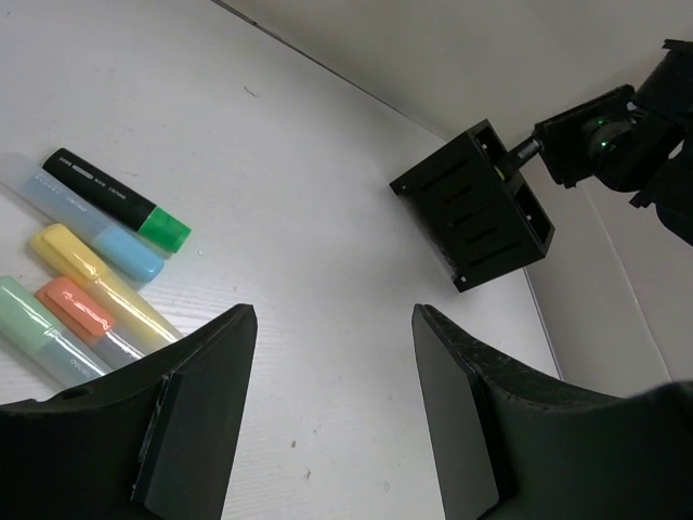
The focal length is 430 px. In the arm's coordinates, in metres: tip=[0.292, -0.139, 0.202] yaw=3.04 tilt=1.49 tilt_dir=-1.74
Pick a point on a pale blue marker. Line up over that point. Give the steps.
Pale blue marker: at (97, 230)
Spot straight below the gripper: (143, 416)
Error right in the image ~ -0.064 m
Error up in the image ~ 0.109 m
Image right, in the arm's axes = (cos(yaw), sin(yaw)) = (cos(3.04), sin(3.04)) = (-0.995, 0.101)
Image up, in the arm's axes = (-sin(yaw), cos(yaw)) = (-0.101, -0.995)
Move = error right * image right + error up * image up = -0.064 * (-0.995, 0.101) + 0.109 * (-0.101, -0.995) = (0.053, -0.115) m
Goal = tip + move = (0.292, -0.139) + (0.053, -0.115) = (0.345, -0.254) m
Distance to move = sqrt(0.053**2 + (-0.115)**2) = 0.127 m
Already lined up (within 0.02 m)? 0.127 >= 0.02, so no
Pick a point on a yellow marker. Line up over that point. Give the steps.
Yellow marker: at (100, 280)
Spot straight below the gripper: (143, 416)
Error right in the image ~ -0.053 m
Error up in the image ~ 0.075 m
Image right, in the arm's axes = (cos(yaw), sin(yaw)) = (cos(3.04), sin(3.04)) = (-0.995, 0.101)
Image up, in the arm's axes = (-sin(yaw), cos(yaw)) = (-0.101, -0.995)
Move = error right * image right + error up * image up = -0.053 * (-0.995, 0.101) + 0.075 * (-0.101, -0.995) = (0.045, -0.080) m
Goal = tip + move = (0.292, -0.139) + (0.045, -0.080) = (0.337, -0.219) m
Distance to move = sqrt(0.045**2 + (-0.080)**2) = 0.092 m
Already lined up (within 0.02 m)? 0.092 >= 0.02, so no
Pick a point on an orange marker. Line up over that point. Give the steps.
Orange marker: at (78, 308)
Spot straight below the gripper: (143, 416)
Error right in the image ~ -0.059 m
Error up in the image ~ 0.051 m
Image right, in the arm's axes = (cos(yaw), sin(yaw)) = (cos(3.04), sin(3.04)) = (-0.995, 0.101)
Image up, in the arm's axes = (-sin(yaw), cos(yaw)) = (-0.101, -0.995)
Move = error right * image right + error up * image up = -0.059 * (-0.995, 0.101) + 0.051 * (-0.101, -0.995) = (0.054, -0.057) m
Goal = tip + move = (0.292, -0.139) + (0.054, -0.057) = (0.346, -0.196) m
Distance to move = sqrt(0.054**2 + (-0.057)**2) = 0.079 m
Already lined up (within 0.02 m)? 0.079 >= 0.02, so no
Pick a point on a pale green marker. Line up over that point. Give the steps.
Pale green marker: at (38, 325)
Spot straight below the gripper: (143, 416)
Error right in the image ~ -0.074 m
Error up in the image ~ 0.036 m
Image right, in the arm's axes = (cos(yaw), sin(yaw)) = (cos(3.04), sin(3.04)) = (-0.995, 0.101)
Image up, in the arm's axes = (-sin(yaw), cos(yaw)) = (-0.101, -0.995)
Move = error right * image right + error up * image up = -0.074 * (-0.995, 0.101) + 0.036 * (-0.101, -0.995) = (0.070, -0.043) m
Goal = tip + move = (0.292, -0.139) + (0.070, -0.043) = (0.362, -0.182) m
Distance to move = sqrt(0.070**2 + (-0.043)**2) = 0.082 m
Already lined up (within 0.02 m)? 0.082 >= 0.02, so no
